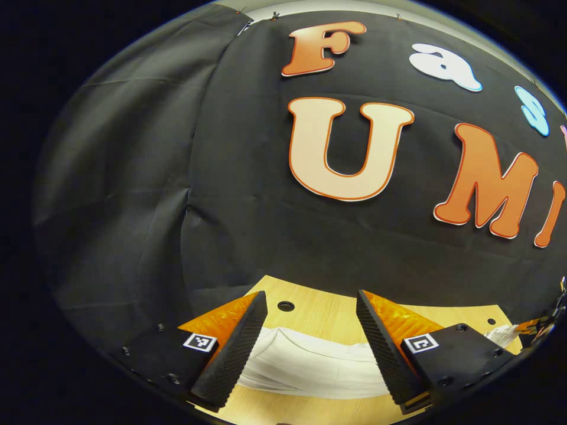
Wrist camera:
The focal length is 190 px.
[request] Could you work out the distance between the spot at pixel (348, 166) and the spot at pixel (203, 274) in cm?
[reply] 66.8 cm
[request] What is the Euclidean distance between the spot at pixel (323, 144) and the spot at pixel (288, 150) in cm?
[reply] 10.9 cm
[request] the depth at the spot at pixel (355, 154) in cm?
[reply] 44.7 cm
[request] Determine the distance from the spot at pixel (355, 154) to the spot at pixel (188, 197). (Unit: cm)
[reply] 53.7 cm
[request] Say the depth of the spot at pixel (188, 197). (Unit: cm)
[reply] 58.1 cm
